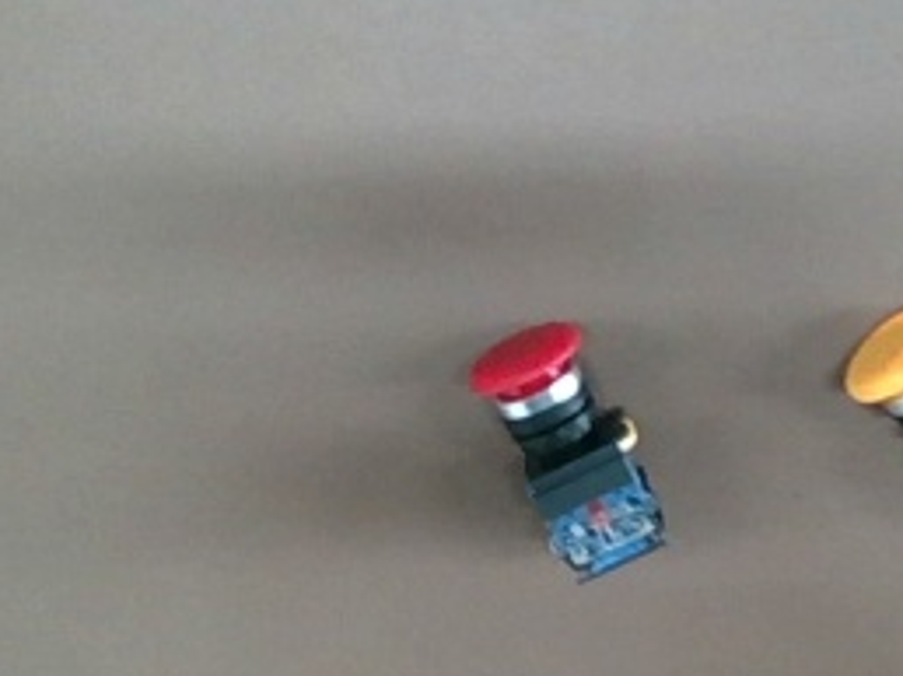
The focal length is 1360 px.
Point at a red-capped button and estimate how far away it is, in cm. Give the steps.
Pixel: (530, 359)
Opposite edges: (480, 393), (579, 327)
Apparent span = √((579 − 480)² + (393 − 327)²) = 119 px
Actual span ≈ 3.8 cm
Depth = focal length × actual span ÷ apparent span = 1360 × 3.8 ÷ 119 = 43.4 cm
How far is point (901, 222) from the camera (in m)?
0.439
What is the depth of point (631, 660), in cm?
47.8
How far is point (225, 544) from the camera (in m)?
0.462
